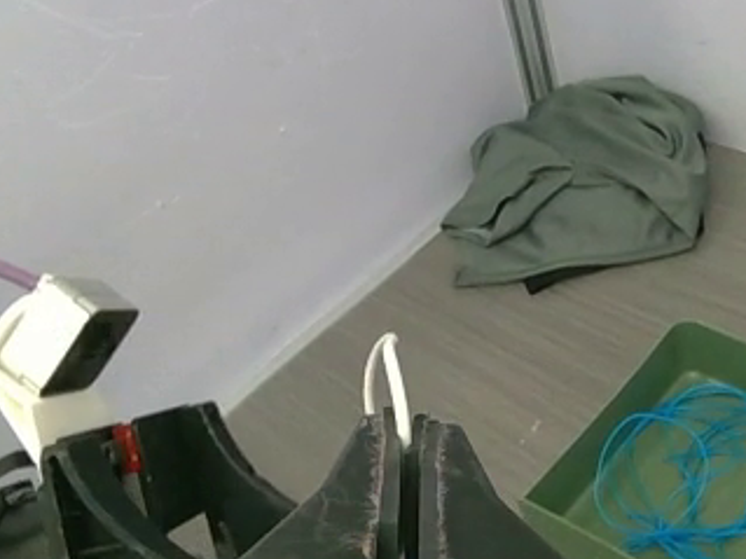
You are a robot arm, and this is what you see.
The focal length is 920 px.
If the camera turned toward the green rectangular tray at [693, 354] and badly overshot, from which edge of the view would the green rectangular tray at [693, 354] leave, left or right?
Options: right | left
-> left
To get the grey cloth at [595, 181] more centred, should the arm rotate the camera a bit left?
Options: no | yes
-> no
